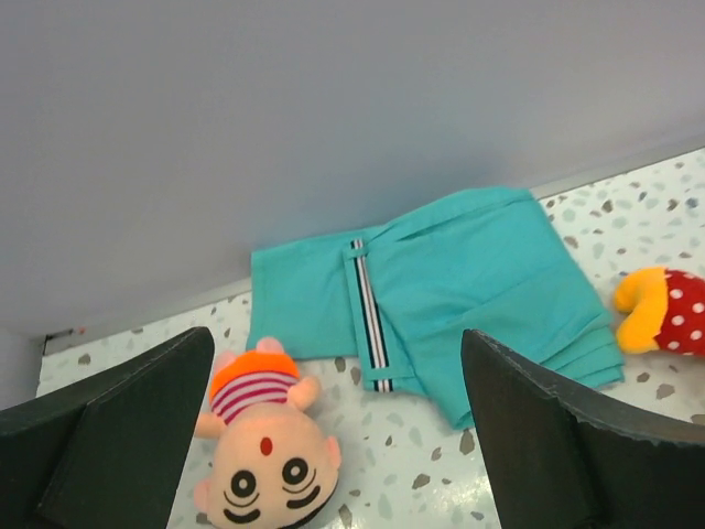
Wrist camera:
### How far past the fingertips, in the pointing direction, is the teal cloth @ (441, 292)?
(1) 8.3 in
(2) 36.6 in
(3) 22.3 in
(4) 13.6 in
1

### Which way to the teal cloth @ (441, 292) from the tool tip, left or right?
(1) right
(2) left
1

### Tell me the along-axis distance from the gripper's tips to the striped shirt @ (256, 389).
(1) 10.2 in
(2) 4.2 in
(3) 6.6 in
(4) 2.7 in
2

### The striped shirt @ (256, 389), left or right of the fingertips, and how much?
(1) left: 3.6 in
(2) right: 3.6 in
1

